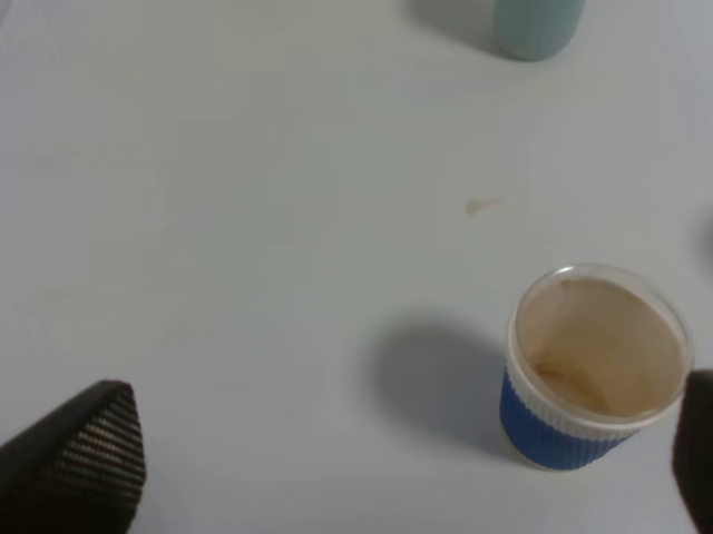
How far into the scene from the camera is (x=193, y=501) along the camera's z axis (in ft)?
1.050

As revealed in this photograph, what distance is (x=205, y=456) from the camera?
33.3cm

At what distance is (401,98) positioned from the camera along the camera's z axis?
478mm

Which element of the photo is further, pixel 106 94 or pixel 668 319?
pixel 106 94

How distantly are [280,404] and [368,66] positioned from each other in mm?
266

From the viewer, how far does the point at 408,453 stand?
33.3 centimetres

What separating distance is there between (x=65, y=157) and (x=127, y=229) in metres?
0.084

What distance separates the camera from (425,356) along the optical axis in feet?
1.195

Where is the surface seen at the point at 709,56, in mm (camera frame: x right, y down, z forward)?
(252, -148, 487)

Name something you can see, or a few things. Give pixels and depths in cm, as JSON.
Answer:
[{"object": "small brown stain", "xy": [481, 205], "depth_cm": 42.4}]

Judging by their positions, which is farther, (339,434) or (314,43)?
(314,43)

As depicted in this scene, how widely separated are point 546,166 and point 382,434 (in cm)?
21.0

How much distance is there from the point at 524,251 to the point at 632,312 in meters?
0.118

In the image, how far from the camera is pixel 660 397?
27.3 centimetres

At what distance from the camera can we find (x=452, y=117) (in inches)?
18.36

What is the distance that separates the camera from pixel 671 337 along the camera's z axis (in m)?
0.273

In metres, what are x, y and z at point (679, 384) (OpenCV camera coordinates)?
(0.124, 0.046, 0.262)
